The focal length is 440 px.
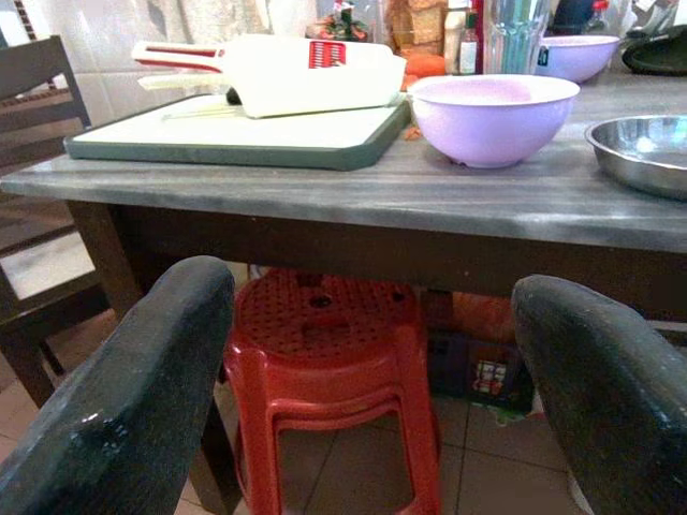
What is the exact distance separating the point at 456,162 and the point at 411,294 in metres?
0.31

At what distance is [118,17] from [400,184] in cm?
109.3

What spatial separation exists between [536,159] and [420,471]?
533mm

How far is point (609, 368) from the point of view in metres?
0.07

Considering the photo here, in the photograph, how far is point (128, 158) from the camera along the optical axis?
48.1 centimetres

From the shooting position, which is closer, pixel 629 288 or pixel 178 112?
pixel 629 288

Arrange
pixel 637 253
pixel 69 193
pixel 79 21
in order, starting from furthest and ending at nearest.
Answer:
pixel 79 21
pixel 69 193
pixel 637 253

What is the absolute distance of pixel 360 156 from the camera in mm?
402

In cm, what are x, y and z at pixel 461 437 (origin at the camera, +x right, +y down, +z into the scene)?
(25.7, 40.1, 96.9)

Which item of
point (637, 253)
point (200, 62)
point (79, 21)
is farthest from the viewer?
point (79, 21)

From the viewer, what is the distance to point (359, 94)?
52.3cm

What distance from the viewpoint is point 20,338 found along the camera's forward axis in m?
0.75

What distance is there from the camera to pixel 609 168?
0.32 metres

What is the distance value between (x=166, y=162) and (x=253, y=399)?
33.5 centimetres

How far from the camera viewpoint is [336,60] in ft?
1.80

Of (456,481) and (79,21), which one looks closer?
(456,481)

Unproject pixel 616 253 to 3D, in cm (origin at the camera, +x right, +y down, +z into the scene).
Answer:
(18.6, -0.2, 29.7)

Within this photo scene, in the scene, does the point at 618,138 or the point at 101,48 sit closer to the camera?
the point at 618,138

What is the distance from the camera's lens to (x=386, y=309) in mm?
649

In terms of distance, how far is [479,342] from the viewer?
97.3cm

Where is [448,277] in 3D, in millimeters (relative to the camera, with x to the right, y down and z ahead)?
(85, 17, 364)

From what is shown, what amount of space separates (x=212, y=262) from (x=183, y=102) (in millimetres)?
653

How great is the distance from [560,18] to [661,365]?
88.3cm
